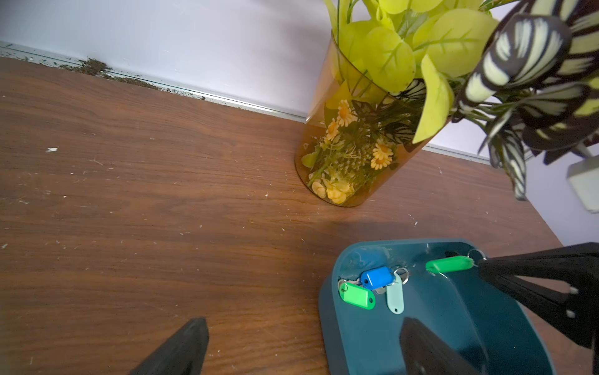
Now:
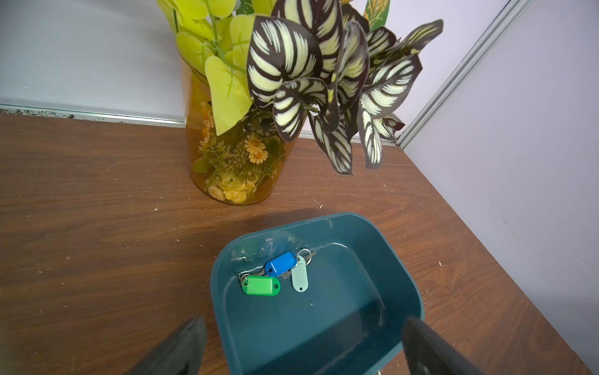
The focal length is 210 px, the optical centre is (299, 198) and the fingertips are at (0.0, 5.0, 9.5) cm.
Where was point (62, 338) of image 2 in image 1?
[195, 298]
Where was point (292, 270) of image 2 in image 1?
[388, 287]
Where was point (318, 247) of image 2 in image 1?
[414, 269]
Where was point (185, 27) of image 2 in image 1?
[379, 22]
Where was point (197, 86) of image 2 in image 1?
[339, 84]
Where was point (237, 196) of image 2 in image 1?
[339, 197]
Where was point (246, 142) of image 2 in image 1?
[376, 146]
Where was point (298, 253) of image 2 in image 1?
[396, 271]
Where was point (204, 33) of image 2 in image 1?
[393, 29]
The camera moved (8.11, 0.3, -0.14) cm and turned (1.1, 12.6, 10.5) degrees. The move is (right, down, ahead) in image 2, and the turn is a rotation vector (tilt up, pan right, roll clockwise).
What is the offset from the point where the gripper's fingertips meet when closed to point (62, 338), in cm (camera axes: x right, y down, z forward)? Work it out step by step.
Same point in image 1: (195, 298)
Lens distortion: small
Without the rotation = (195, 298) rotated by (-1.1, -12.6, -10.5) degrees = (153, 342)
Disparity in x = 153 - 62 = 91 px
Pixels from centre = 153 - 299 = -146 px
Depth = (focal length * move right - pixels from centre * move ahead) / disparity = (210 * 8.11 - (-146) * (-0.14)) / 91 = (1703.1 - 20.44) / 91 = 1682.66 / 91 = 18.5 cm
Right of the camera ~ -21.1 cm
Down from the camera ~ 11.5 cm
Offset = (right, down, depth) - fingertips = (-21.1, 11.5, 18.5) - (0.0, 5.0, 9.5) = (-21.1, 6.5, 9.0) cm
Between the fingers? no
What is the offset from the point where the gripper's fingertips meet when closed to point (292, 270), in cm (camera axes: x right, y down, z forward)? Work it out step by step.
Same point in image 1: (388, 287)
Lens distortion: small
Without the rotation = (388, 287) rotated by (-1.1, -12.6, -10.5) degrees = (352, 273)
Disparity in x = 352 - 292 = 60 px
Pixels from centre = 352 - 299 = 53 px
Depth = (focal length * move right - pixels from centre * move ahead) / disparity = (210 * 8.11 - 53 * (-0.14)) / 60 = (1703.1 - (-7.42)) / 60 = 1710.52 / 60 = 28.5 cm
Right of the camera ~ -0.9 cm
Down from the camera ~ 9.0 cm
Offset = (right, down, depth) - fingertips = (-0.9, 9.0, 28.5) - (0.0, 5.0, 9.5) = (-0.9, 4.0, 19.0) cm
Between the fingers? no
